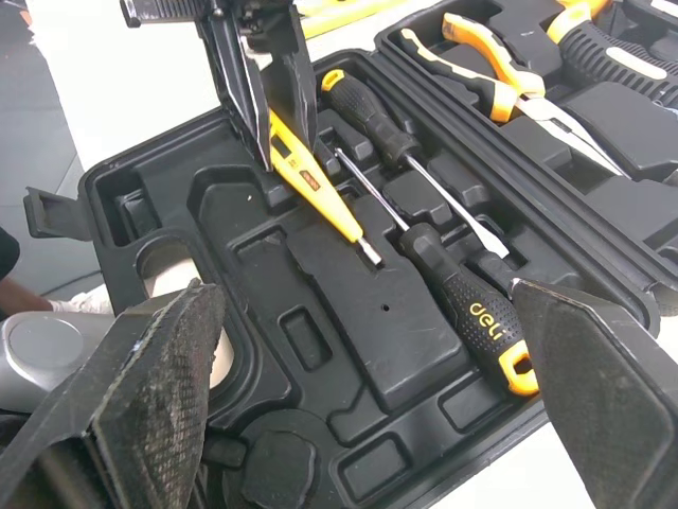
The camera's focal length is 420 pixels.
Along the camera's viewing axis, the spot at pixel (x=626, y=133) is 21.2 centimetres out.
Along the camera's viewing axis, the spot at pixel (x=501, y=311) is 17.1 centimetres out.
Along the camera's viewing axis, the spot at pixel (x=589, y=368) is 7.0 centimetres out.
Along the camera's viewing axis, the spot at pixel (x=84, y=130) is 30.4 centimetres out.
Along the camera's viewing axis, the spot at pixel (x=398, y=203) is 20.9 centimetres out.
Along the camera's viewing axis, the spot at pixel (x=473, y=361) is 17.3 centimetres out.
